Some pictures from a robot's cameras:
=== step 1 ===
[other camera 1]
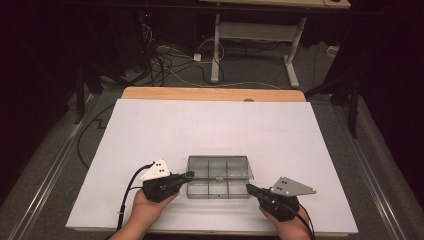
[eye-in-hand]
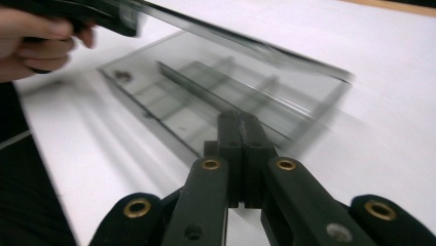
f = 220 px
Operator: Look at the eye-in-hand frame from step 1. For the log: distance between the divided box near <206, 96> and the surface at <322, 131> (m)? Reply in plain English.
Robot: 0.113 m or so.
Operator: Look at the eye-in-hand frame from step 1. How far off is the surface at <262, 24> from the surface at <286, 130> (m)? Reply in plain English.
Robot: Just about 0.228 m.
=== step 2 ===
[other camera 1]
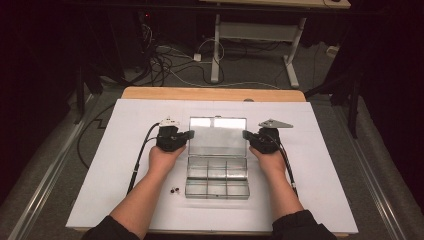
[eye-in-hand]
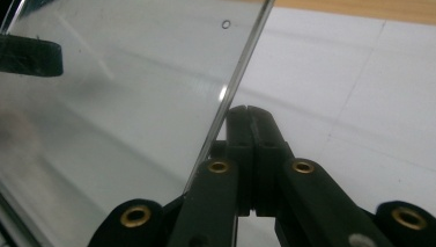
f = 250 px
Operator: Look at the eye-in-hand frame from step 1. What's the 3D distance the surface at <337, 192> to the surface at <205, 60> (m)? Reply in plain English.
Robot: Straight line: 0.211 m.
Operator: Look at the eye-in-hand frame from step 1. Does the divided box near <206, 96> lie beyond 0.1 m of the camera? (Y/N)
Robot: Y
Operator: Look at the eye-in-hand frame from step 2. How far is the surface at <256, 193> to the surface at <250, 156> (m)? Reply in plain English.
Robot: That's roughly 0.011 m.
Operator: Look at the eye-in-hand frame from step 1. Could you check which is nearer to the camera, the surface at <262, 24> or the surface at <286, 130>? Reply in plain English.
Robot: I'd say the surface at <286, 130>.
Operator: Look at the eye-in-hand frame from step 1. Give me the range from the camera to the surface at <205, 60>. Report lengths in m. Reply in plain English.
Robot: Maybe 0.288 m.
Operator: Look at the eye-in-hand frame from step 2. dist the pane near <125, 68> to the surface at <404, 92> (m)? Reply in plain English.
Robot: Estimated: 0.249 m.
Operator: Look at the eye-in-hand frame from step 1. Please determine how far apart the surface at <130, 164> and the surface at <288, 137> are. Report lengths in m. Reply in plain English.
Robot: Around 0.133 m, point to point.
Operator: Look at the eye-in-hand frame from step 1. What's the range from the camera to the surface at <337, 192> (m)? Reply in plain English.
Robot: 0.153 m.
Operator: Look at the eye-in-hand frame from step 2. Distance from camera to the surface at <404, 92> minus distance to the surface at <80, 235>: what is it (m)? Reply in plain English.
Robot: 0.023 m farther.
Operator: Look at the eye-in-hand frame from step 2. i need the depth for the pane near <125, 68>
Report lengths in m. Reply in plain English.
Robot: The camera is 0.264 m from the pane near <125, 68>.
